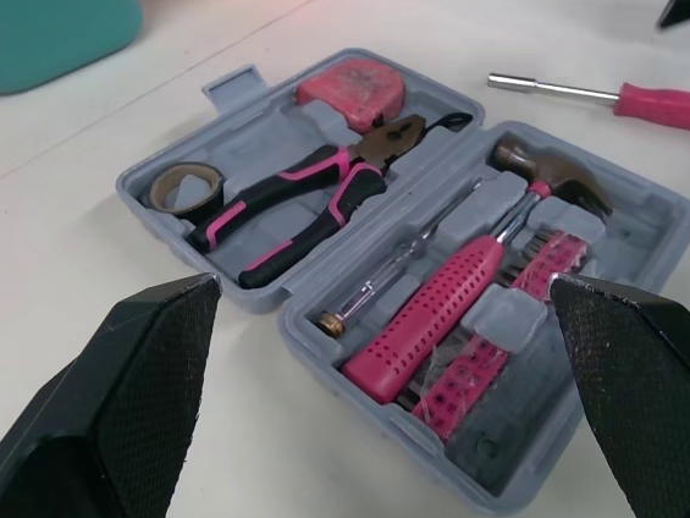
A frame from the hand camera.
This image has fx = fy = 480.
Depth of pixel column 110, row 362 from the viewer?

6.3cm.

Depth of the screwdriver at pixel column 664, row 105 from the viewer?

31.5cm.

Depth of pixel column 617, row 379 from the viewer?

7.9cm.

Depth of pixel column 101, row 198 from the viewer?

27.6cm.

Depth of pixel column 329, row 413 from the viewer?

20.1cm.

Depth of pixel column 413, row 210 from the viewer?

24.8cm.

